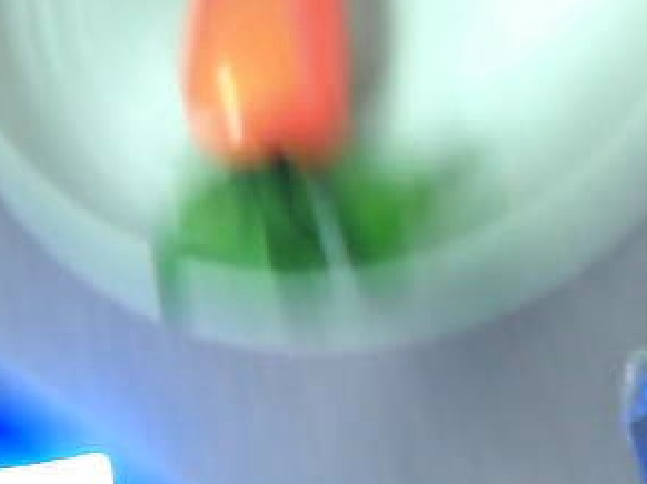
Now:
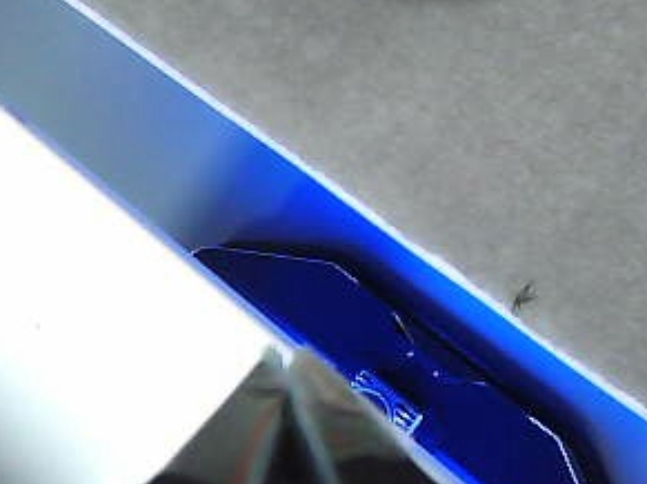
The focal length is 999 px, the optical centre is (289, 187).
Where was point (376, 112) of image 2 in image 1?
[262, 449]
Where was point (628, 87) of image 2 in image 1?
[588, 427]
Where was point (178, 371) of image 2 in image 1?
out of view
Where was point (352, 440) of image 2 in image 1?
on the gripper
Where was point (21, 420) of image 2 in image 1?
out of view
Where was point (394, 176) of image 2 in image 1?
out of view
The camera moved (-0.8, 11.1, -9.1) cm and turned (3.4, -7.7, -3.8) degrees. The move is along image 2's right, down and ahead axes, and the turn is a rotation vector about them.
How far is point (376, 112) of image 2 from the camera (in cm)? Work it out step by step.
Same point in image 1: (262, 449)
Lens distortion: small
With the camera's turn undone = (262, 449) rotated by (-3.4, 7.7, 3.8) degrees = (378, 517)
Disparity in y = 517 - 112 = 405 px
Pixels from centre = 517 - 187 = 330 px
Depth = (focal length × move down - pixels from centre × move ahead) / disparity = (999 × 11.1 - 330 × (-9.1)) / 405 = (11088.9 - (-3003)) / 405 = 14091.9 / 405 = 34.8 cm
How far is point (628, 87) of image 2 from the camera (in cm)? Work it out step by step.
Same point in image 1: (588, 427)
Lens distortion: small
With the camera's turn undone = (588, 427) rotated by (-3.4, 7.7, 3.8) degrees = (728, 530)
Disparity in y = 530 - 87 = 443 px
Pixels from centre = 530 - 187 = 343 px
Depth = (focal length × move down - pixels from centre × move ahead) / disparity = (999 × 11.1 - 343 × (-9.1)) / 443 = (11088.9 - (-3121.3)) / 443 = 14210.2 / 443 = 32.1 cm
